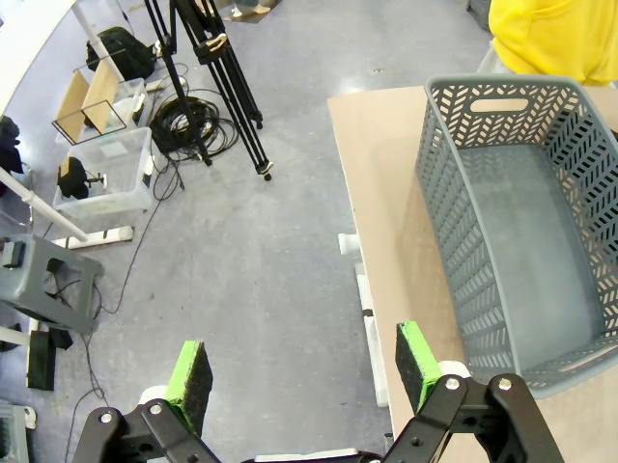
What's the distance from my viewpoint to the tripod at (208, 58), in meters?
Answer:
0.894m, roughly.
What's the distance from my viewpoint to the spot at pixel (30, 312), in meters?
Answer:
1.100m, roughly.
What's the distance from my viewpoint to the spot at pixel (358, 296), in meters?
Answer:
1.241m, roughly.
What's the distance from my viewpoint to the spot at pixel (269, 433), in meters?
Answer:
1.075m, roughly.
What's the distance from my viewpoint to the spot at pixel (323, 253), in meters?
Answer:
1.320m, roughly.
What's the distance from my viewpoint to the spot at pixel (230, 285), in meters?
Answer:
1.307m, roughly.
